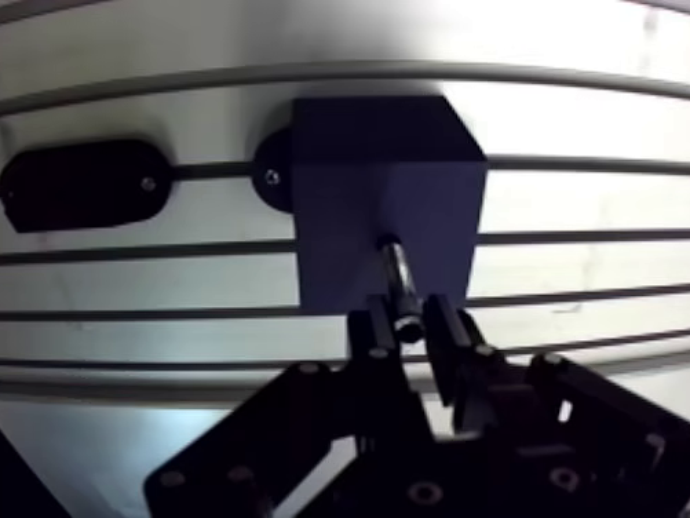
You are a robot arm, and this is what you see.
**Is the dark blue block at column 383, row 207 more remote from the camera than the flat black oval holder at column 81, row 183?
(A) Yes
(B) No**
(B) No

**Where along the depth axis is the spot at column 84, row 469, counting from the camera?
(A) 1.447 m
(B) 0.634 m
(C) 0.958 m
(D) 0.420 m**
(D) 0.420 m

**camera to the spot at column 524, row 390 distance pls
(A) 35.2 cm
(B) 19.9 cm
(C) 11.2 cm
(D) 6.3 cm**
(C) 11.2 cm

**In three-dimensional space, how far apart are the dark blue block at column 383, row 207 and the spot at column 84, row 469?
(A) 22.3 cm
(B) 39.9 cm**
(B) 39.9 cm

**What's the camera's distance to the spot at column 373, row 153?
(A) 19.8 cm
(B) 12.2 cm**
(A) 19.8 cm

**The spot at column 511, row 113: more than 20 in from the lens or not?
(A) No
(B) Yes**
(A) No

